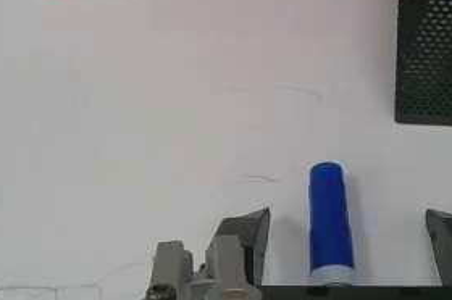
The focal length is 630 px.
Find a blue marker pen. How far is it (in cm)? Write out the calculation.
Location: (326, 215)
Edges: (309, 224), (349, 221)
Span in the image = √((349 − 309)² + (224 − 221)²) = 40 px
Real span ≈ 1.4 cm
Distance = focal length × real span ÷ span in the image = 630 × 1.4 ÷ 40 = 22.1 cm
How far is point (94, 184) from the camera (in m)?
0.252
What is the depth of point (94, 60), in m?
0.300
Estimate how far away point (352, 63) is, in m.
0.286
